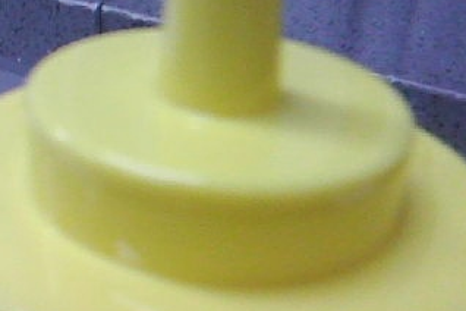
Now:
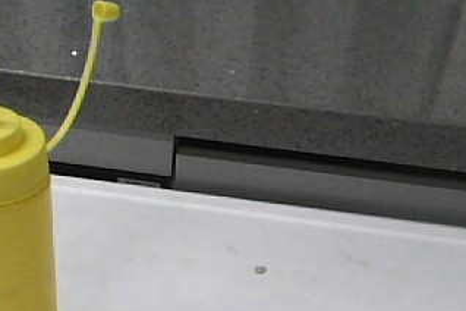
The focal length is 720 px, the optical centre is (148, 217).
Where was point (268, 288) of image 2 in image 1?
out of view
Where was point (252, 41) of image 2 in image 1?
out of view
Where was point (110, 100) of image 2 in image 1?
out of view
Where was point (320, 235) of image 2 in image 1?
out of view
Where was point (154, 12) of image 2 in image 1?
out of view
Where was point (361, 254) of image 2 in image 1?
out of view
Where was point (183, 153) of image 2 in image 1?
out of view
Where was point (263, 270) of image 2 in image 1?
out of view
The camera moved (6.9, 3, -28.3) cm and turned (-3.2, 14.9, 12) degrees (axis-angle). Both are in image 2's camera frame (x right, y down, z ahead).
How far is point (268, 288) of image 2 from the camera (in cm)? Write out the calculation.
Same point in image 1: out of view, so can't triangulate
Depth ≈ 52.2 cm
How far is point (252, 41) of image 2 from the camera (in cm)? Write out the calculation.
Same point in image 1: out of view, so can't triangulate
Depth ≈ 64.9 cm
